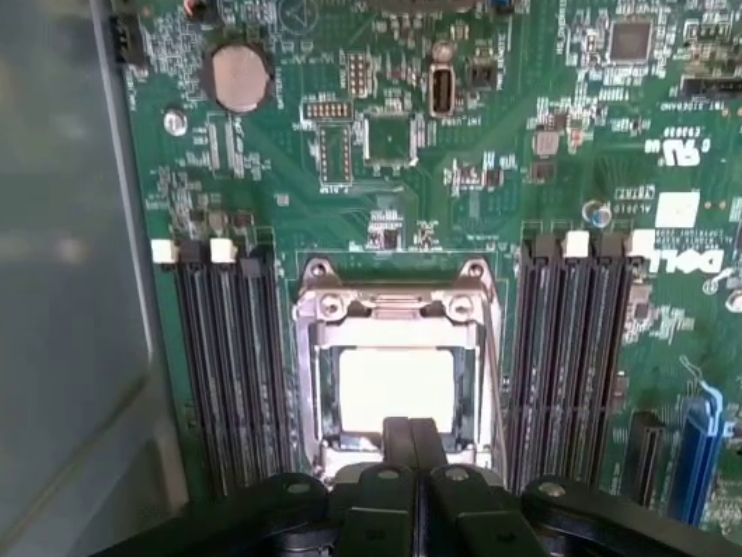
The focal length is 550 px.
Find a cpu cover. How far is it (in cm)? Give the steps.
Location: (392, 307)
Endpoints: (297, 368), (498, 363)
Span in pixels = sqrt((498 - 297)**2 + (368 - 363)**2) = 201 px
Actual span ~ 7.5 cm
Depth = focal length * actual span / span in pixels = 550 * 7.5 / 201 = 20.5 cm
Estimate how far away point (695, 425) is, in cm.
20.0
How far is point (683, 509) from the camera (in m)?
0.212
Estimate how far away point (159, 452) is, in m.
0.223
